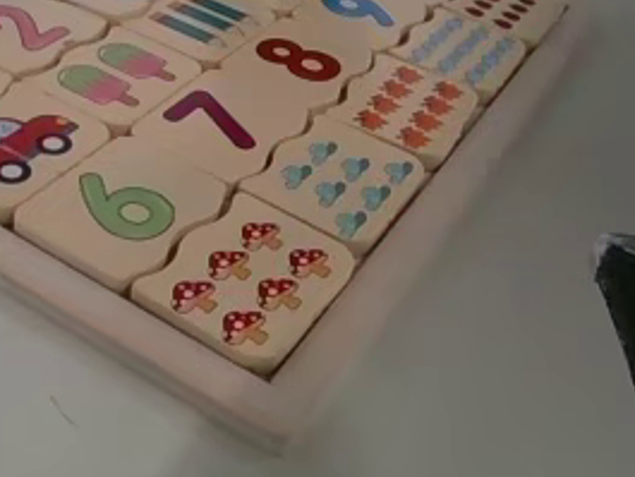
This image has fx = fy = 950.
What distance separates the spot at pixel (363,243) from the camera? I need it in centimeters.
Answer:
18.1 cm
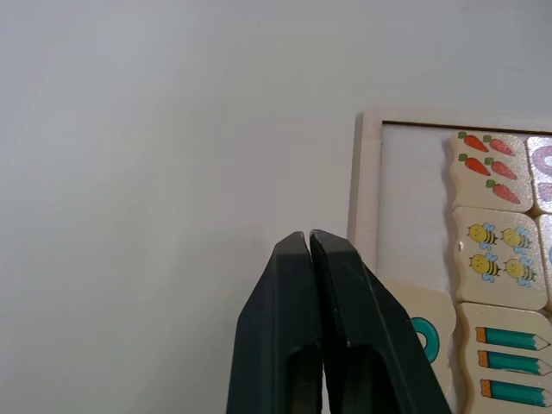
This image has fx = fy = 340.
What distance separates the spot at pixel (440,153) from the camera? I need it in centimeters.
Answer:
14.2 cm
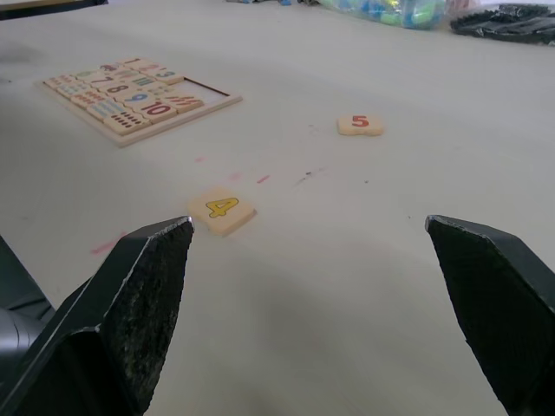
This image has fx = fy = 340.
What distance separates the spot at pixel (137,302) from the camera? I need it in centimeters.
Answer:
6.5 cm
